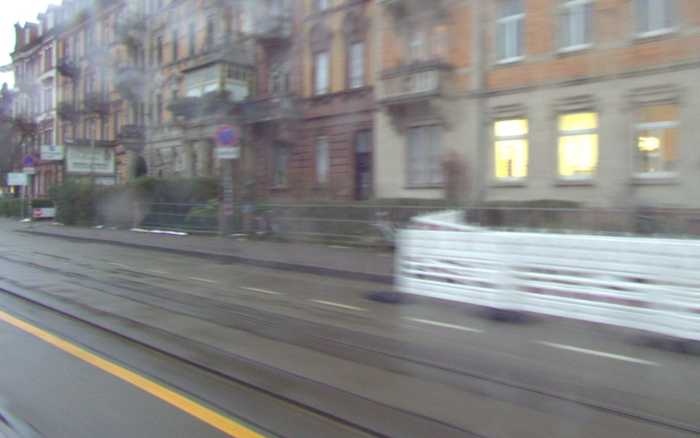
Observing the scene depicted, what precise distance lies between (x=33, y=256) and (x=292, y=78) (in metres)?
15.3

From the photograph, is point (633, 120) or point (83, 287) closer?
point (83, 287)

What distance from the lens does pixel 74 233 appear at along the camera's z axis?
2504 cm

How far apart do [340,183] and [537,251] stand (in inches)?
574

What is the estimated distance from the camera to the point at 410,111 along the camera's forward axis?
22.1 metres

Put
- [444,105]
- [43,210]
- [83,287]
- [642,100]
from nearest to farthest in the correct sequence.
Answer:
1. [83,287]
2. [642,100]
3. [444,105]
4. [43,210]

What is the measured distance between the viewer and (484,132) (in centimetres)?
1961

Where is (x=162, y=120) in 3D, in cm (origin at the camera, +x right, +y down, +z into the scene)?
(-1188, -617, 3840)

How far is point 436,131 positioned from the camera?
21.4 m

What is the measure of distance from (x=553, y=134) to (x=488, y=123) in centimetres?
251

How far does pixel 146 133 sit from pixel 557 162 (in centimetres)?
3041

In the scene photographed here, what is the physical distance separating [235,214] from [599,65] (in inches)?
525

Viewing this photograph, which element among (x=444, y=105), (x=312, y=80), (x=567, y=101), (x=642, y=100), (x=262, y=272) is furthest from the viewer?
(x=312, y=80)

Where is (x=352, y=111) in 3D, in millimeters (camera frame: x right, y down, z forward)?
(140, -4521, 24763)

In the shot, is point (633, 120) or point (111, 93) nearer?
point (633, 120)

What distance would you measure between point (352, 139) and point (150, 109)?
65.8 feet

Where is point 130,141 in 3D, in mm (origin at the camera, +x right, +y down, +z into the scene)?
(-14475, -5038, 40106)

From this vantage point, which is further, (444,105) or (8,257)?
(444,105)

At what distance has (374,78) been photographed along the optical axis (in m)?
23.8

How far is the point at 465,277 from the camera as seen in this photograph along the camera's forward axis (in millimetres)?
9566

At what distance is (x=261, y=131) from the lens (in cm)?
2970

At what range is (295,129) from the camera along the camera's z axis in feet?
89.9

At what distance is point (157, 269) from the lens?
13.1 m
